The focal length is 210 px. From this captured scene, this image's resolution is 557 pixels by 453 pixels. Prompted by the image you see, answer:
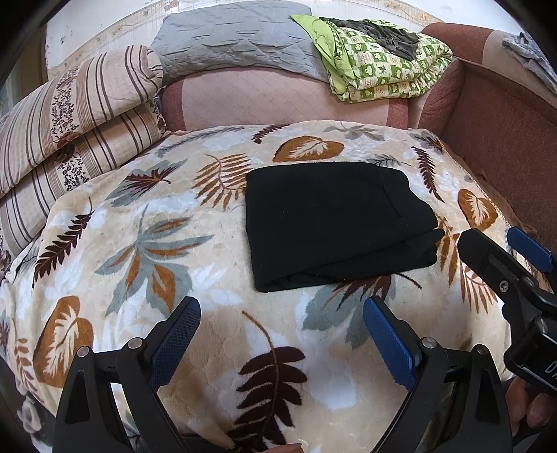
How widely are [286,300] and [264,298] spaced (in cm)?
2.0

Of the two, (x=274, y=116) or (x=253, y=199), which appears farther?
(x=274, y=116)

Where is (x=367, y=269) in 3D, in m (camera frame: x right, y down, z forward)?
(0.083, 0.029, 0.196)

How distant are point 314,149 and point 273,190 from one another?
22.5 centimetres

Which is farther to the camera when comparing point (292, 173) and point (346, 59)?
point (346, 59)

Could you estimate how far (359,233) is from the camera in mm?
198

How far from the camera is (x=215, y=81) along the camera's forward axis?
0.486 metres

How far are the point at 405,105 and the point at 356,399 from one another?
0.789 metres

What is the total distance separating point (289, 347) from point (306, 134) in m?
0.456

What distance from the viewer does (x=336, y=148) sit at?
0.416 metres

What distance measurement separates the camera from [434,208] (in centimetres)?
28.2

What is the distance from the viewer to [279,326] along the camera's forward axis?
180mm

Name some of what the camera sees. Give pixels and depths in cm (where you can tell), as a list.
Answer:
- leaf-patterned blanket [139, 244]: 23.0 cm
- green checked blanket [379, 66]: 38.5 cm
- grey quilt [236, 45]

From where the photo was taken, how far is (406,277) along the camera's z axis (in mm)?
212

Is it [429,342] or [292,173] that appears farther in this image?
[292,173]

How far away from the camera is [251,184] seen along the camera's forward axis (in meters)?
0.256

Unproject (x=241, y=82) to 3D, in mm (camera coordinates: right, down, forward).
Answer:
(-110, -443, 493)

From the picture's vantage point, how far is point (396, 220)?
0.677ft
